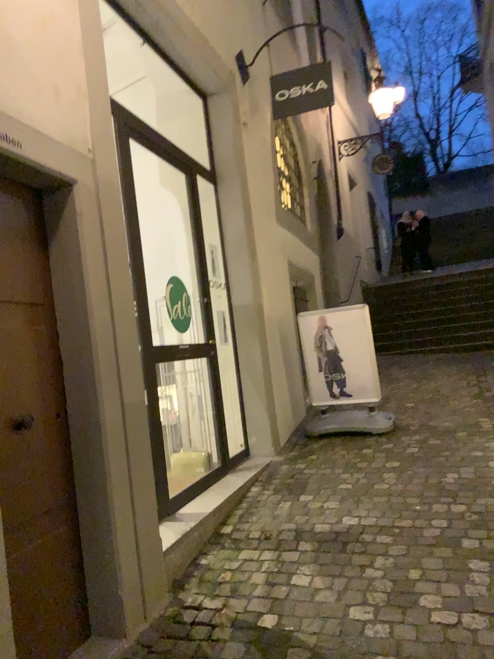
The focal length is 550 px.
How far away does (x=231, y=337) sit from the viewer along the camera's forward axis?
456cm

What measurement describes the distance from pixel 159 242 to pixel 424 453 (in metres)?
2.68

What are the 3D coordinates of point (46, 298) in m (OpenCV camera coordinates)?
(-0.85, -0.10, 2.32)

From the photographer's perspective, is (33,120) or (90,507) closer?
(33,120)

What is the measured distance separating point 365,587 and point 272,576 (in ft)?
1.45

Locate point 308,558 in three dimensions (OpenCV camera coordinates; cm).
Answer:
(31, 117, 271)

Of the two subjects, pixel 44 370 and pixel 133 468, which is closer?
pixel 44 370

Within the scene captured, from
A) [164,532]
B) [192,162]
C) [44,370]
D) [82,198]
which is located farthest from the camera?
[192,162]

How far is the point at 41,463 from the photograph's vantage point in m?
2.16

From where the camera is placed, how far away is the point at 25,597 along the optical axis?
1974 millimetres

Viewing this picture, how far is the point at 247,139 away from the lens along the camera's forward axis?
4.98 metres

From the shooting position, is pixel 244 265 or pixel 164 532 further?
pixel 244 265

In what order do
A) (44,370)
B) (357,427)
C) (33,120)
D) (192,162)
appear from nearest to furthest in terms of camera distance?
(33,120) < (44,370) < (192,162) < (357,427)

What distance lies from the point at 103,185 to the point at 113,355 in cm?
79

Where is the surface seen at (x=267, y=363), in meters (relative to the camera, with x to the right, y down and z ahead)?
(0.19, 0.35, 4.72)

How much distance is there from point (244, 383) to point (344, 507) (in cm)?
152

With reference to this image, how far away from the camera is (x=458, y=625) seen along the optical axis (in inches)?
82.4

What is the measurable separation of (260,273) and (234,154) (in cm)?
106

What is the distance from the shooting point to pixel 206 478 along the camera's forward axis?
399cm

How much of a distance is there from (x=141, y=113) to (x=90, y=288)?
2023mm

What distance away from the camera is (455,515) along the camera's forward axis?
2.99 metres

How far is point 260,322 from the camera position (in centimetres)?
471

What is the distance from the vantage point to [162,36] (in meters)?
3.76
